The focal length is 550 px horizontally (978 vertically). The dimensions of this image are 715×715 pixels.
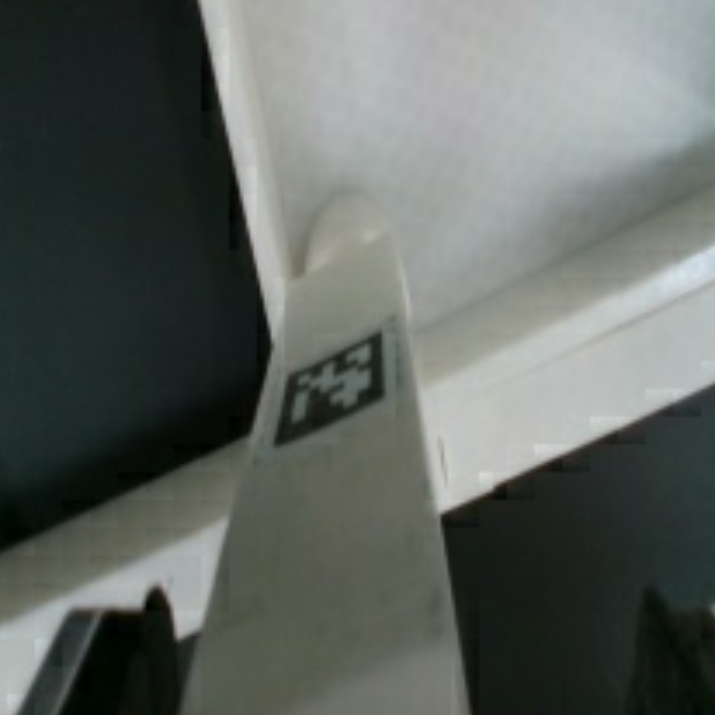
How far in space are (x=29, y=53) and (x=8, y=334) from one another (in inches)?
2.16

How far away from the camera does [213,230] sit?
0.611ft

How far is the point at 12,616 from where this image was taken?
0.608ft

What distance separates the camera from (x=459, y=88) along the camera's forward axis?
0.590ft

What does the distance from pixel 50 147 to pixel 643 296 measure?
0.623ft

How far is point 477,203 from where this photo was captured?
189mm

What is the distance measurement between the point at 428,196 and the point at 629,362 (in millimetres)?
74

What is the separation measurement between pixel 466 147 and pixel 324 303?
3.14 inches

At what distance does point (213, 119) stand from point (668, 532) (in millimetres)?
201

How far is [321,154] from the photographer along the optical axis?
0.596 ft

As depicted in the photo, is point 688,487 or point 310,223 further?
point 688,487

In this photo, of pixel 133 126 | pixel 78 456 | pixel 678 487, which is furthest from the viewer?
pixel 678 487

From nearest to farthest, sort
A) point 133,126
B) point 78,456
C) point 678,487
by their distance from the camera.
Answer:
point 133,126 → point 78,456 → point 678,487

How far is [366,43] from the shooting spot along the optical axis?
0.175 m

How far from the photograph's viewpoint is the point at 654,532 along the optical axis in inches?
8.90

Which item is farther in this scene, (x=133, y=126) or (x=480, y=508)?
(x=480, y=508)

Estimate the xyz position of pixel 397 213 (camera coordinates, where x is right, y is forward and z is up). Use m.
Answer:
(0.014, 0.188, 0.028)

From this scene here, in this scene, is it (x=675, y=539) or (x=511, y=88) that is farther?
(x=675, y=539)

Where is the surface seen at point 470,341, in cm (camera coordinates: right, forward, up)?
(3.8, 18.4, 0.3)

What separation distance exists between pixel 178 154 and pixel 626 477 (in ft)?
0.598

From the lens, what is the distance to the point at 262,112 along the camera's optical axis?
0.177 meters

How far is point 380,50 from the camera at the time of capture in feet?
0.576

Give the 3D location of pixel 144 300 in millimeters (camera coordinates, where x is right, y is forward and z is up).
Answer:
(-73, 190, 11)
